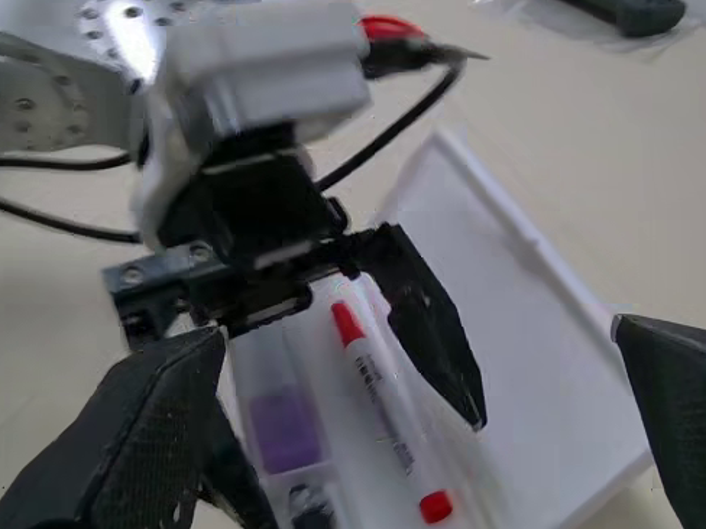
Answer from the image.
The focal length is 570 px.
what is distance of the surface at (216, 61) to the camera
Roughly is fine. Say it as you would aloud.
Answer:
One hundred twenty-two millimetres.
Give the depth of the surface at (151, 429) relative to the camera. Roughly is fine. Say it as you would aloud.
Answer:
Seventy millimetres.
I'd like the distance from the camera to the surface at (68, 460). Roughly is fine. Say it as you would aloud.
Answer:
Sixty-two millimetres.
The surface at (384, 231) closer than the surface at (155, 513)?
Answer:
No.
